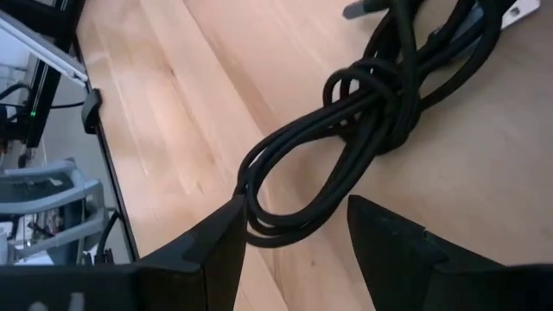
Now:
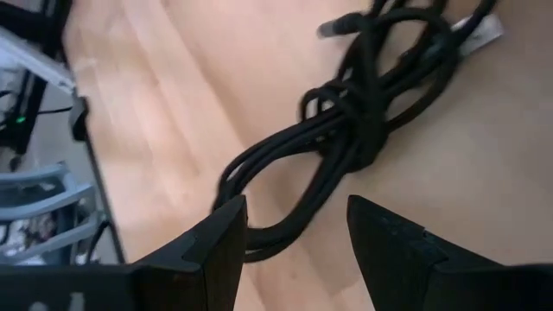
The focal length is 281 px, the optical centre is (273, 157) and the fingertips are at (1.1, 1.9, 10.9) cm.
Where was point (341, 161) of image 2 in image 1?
[369, 143]
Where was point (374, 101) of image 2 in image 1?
[410, 76]
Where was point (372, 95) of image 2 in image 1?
[409, 70]
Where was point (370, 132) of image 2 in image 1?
[402, 110]
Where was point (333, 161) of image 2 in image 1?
[361, 145]
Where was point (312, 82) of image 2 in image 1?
[335, 66]
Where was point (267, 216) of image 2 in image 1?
[287, 204]
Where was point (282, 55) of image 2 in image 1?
[304, 40]
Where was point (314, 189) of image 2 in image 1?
[337, 177]
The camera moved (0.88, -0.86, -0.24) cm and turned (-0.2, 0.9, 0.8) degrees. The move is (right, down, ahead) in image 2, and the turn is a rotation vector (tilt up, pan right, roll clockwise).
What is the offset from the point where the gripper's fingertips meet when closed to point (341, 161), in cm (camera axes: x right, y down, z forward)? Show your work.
Same point in image 1: (369, 143)
Lens distortion: small
Without the rotation = (369, 143) rotated by (0.2, -0.9, -0.8) degrees = (364, 141)
Parallax in x = 364 − 341 = 23 px
Pixels from centre = 364 − 273 = 91 px
Depth = (focal length × move right − pixels from centre × move ahead) ÷ parallax = (281 × 0.88 − 91 × (-0.24)) ÷ 23 = (247.28 − (-21.84)) ÷ 23 = 269.12 ÷ 23 = 11.7 cm
Right of the camera = (x − centre x) × depth ÷ focal length = (341 − 273) × 11.7 ÷ 281 = 2.8 cm
Down from the camera = (y − centre y) × depth ÷ focal length = (161 − 157) × 11.7 ÷ 281 = 0.2 cm
Offset = (right, down, depth) − fingertips = (2.8, 0.2, 11.7) − (1.1, 1.9, 10.9) = (1.7, -1.7, 0.8) cm
Is that point where the fingertips would close? maybe
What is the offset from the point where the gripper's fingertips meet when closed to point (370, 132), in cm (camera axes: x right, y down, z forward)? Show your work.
Same point in image 1: (402, 110)
Lens distortion: small
Without the rotation = (402, 110) rotated by (0.2, -0.9, -0.8) degrees = (396, 108)
Parallax in x = 396 − 370 = 26 px
Pixels from centre = 396 − 273 = 123 px
Depth = (focal length × move right − pixels from centre × move ahead) ÷ parallax = (281 × 0.88 − 123 × (-0.24)) ÷ 26 = (247.28 − (-29.52)) ÷ 26 = 276.8 ÷ 26 = 10.6 cm
Right of the camera = (x − centre x) × depth ÷ focal length = (370 − 273) × 10.6 ÷ 281 = 3.7 cm
Down from the camera = (y − centre y) × depth ÷ focal length = (132 − 157) × 10.6 ÷ 281 = -0.9 cm
Offset = (right, down, depth) − fingertips = (3.7, -0.9, 10.6) − (1.1, 1.9, 10.9) = (2.6, -2.8, -0.3) cm
Is that point where the fingertips would close? no
